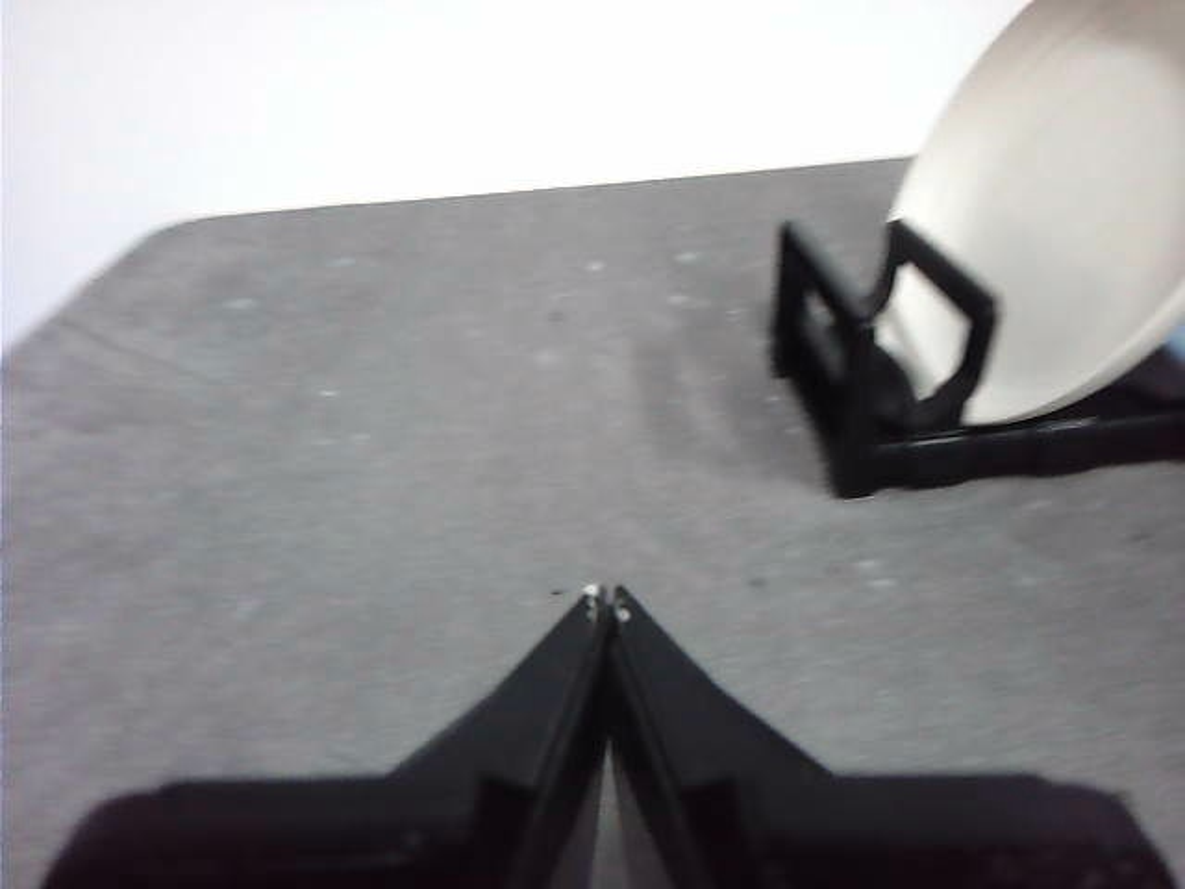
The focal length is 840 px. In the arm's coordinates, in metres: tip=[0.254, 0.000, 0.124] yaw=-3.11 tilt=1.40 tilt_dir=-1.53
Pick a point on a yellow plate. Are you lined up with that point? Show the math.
Yellow plate: pixel (1065, 223)
Going straight down, the gripper lands: below the image
Gap right in the image: about 0.197 m
Gap up in the image: about 0.262 m
Image right, in the arm's axes = (cos(yaw), sin(yaw)) = (cos(-3.11), sin(-3.11)) = (-1.000, -0.032)
Image up, in the arm's axes = (-sin(yaw), cos(yaw)) = (0.032, -1.000)
Move = gap right * image right + gap up * image up = 0.197 * (-1.000, -0.032) + 0.262 * (0.032, -1.000) = (-0.189, -0.268) m
Target = tip + move = (0.254, 0.000) + (-0.189, -0.268) = (0.065, -0.268) m
Length of the move = sqrt((-0.189)^2 + (-0.268)^2) = 0.328 m
Lined up (within 0.02 m)? 0.328 >= 0.02, so no
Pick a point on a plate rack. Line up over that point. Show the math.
Plate rack: pixel (871, 378)
Going straight down, the gripper lands: below the image
Gap right in the image: about 0.099 m
Gap up in the image: about 0.188 m
Image right, in the arm's axes = (cos(yaw), sin(yaw)) = (cos(-3.11), sin(-3.11)) = (-1.000, -0.032)
Image up, in the arm's axes = (-sin(yaw), cos(yaw)) = (0.032, -1.000)
Move = gap right * image right + gap up * image up = 0.099 * (-1.000, -0.032) + 0.188 * (0.032, -1.000) = (-0.093, -0.191) m
Target = tip + move = (0.254, 0.000) + (-0.093, -0.191) = (0.161, -0.191) m
Length of the move = sqrt((-0.093)^2 + (-0.191)^2) = 0.212 m
Already lined up (within 0.02 m)? 0.212 >= 0.02, so no
